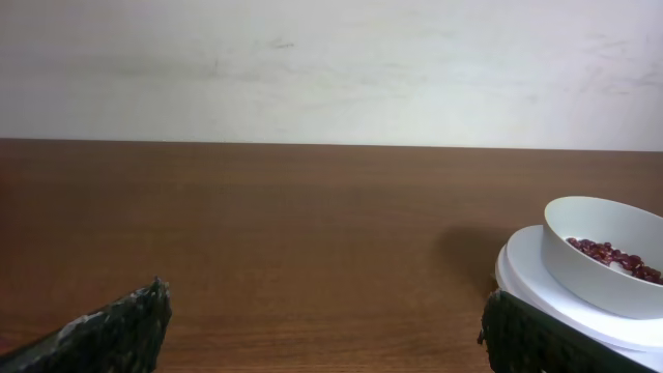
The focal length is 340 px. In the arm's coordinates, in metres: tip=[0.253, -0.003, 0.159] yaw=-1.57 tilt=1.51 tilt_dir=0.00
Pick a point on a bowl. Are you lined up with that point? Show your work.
Bowl: pixel (602, 221)
Going straight down, the gripper lands: below the image
Error right in the image ≈ 0.266 m
Error up in the image ≈ 0.201 m
Image right, in the arm's axes = (cos(yaw), sin(yaw)) = (cos(-1.57), sin(-1.57)) = (0.001, -1.000)
Image up, in the arm's axes = (-sin(yaw), cos(yaw)) = (1.000, 0.001)
Move = error right × image right + error up × image up = 0.266 × (0.001, -1.000) + 0.201 × (1.000, 0.001) = (0.201, -0.266) m
New position = tip + move = (0.253, -0.003) + (0.201, -0.266) = (0.454, -0.269) m
Length of the move = √(0.201² + (-0.266)²) = 0.333 m
Lined up (within 0.02 m)? 0.333 ≥ 0.02, so no
